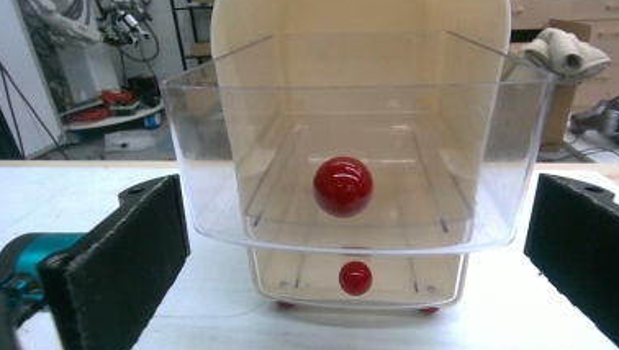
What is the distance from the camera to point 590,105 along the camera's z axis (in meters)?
2.230

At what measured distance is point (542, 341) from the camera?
20.3 centimetres

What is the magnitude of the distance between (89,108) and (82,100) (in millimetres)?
119

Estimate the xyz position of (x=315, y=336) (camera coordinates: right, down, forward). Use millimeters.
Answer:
(4, 98, 216)

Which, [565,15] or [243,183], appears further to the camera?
[565,15]

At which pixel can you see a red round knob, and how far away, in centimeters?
[343, 187], 9.7 centimeters

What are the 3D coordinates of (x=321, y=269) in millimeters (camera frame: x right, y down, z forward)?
(7, 55, 208)

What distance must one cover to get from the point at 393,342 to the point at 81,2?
3.003 m

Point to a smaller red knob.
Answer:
[356,277]

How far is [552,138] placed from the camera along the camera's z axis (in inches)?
76.19

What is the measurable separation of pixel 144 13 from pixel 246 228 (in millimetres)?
3205

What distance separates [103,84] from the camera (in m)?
2.623

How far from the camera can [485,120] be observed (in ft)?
0.327

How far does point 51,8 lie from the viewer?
2288mm

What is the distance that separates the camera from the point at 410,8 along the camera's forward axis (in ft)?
0.912

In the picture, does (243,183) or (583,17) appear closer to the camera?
(243,183)

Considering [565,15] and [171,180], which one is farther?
[565,15]

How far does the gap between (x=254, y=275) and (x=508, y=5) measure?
188 mm

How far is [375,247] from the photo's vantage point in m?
0.114
